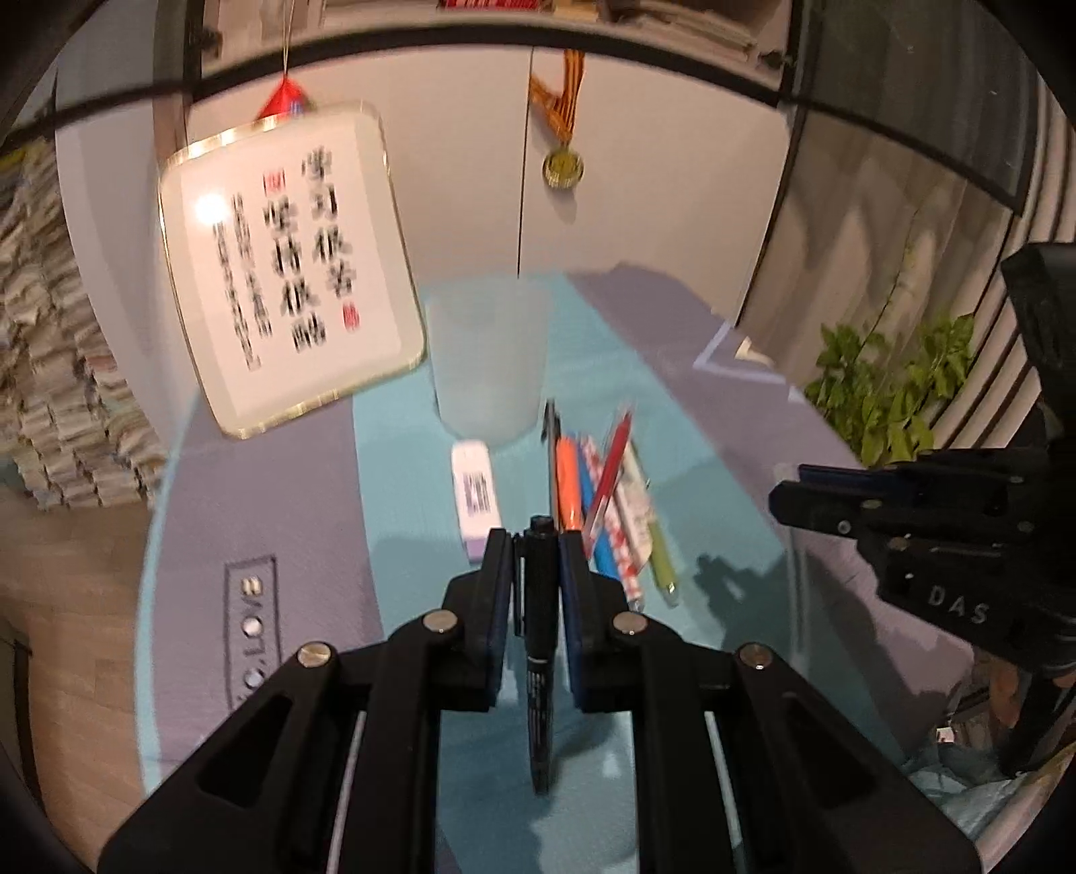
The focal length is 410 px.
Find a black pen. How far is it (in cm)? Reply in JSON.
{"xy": [539, 541], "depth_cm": 11.1}
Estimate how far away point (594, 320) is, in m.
0.41
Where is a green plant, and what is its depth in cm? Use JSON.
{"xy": [872, 405], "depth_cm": 50.8}
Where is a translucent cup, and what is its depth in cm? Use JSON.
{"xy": [487, 329], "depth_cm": 21.3}
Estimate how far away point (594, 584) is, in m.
0.09
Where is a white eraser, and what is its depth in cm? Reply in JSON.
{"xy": [472, 471], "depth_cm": 24.7}
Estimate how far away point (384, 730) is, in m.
0.05
